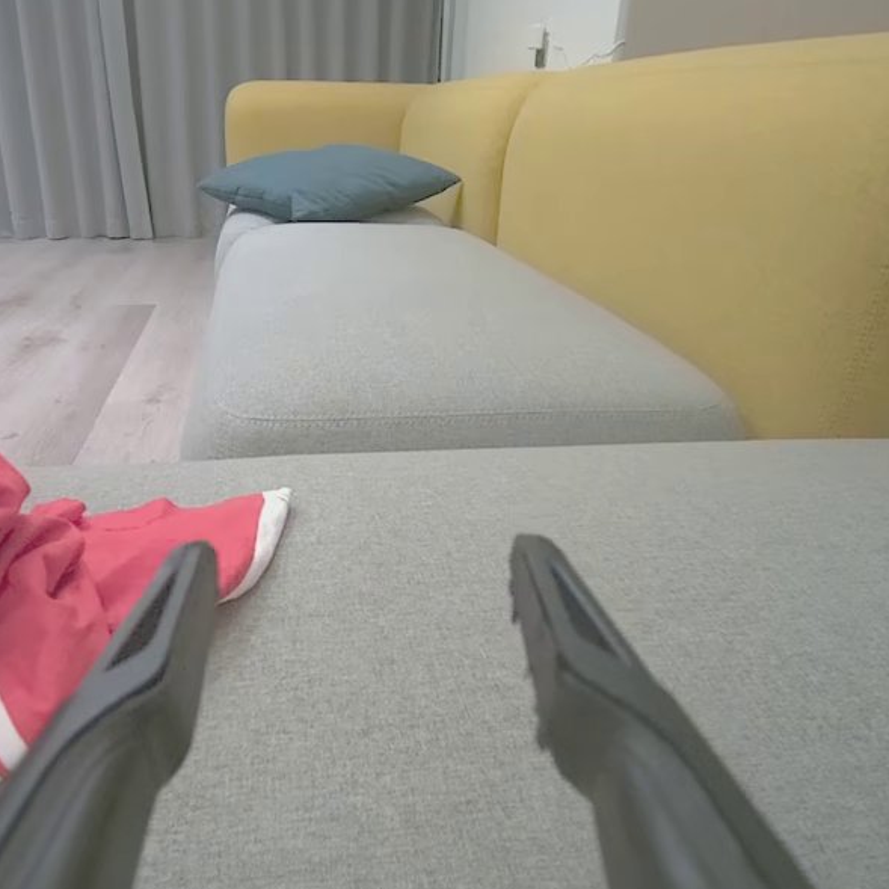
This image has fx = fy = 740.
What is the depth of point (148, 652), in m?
0.08
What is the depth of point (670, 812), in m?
0.06
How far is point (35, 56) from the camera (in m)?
3.16
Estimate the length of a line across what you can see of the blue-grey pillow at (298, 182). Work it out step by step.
Physical span: about 63.9 cm
Opposite edges: (201, 182), (458, 182)
Span in the image = 458 - 201 = 257 px
